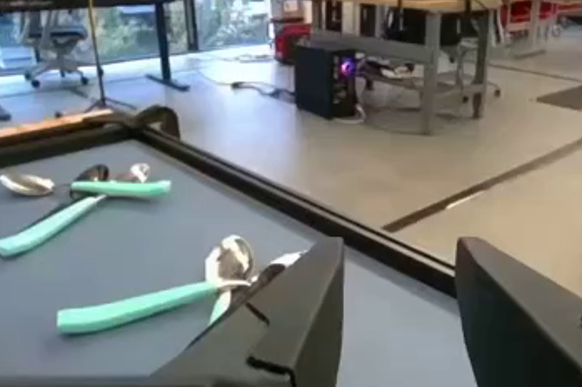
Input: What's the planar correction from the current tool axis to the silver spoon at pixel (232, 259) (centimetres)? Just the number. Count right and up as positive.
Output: (-11.5, -16.0)
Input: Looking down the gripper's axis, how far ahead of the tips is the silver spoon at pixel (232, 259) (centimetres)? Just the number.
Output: 29.4
